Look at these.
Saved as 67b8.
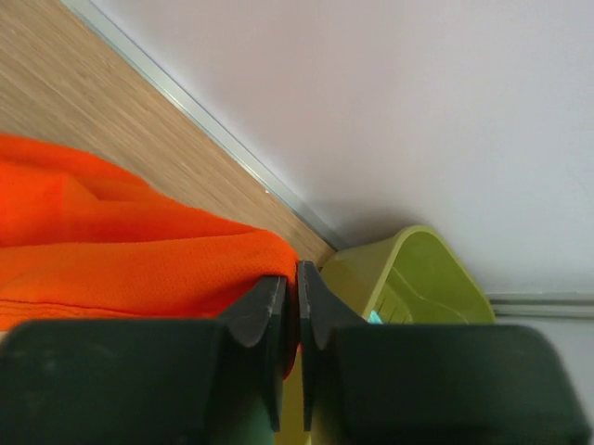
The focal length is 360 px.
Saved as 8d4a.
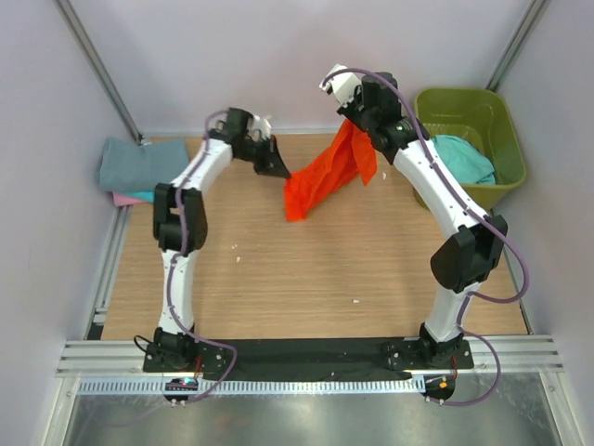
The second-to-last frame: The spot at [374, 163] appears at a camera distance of 46 centimeters.
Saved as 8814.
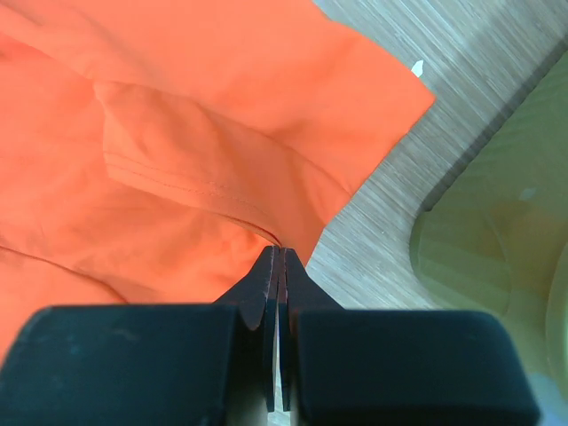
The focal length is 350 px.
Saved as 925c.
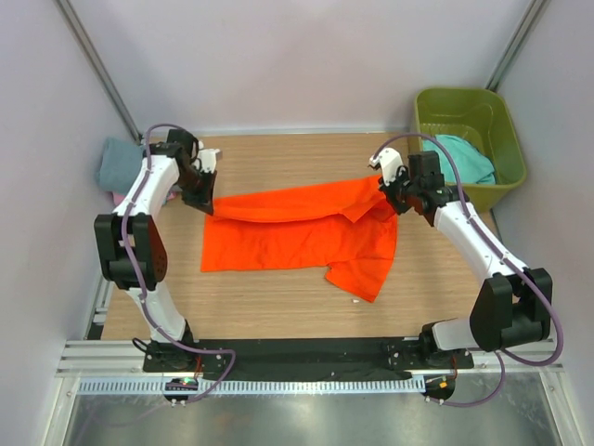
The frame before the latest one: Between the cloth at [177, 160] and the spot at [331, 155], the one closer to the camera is the cloth at [177, 160].
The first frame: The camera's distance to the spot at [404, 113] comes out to 38 centimeters.
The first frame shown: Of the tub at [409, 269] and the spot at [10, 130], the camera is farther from the tub at [409, 269].
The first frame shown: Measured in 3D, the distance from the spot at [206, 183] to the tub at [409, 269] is 33 centimeters.
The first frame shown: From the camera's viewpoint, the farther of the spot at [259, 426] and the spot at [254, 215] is the spot at [254, 215].
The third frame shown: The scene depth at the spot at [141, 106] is 23 centimeters.
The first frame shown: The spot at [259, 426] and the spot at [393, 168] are 42 centimeters apart.
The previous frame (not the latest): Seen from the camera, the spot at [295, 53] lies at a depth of 26 centimeters.
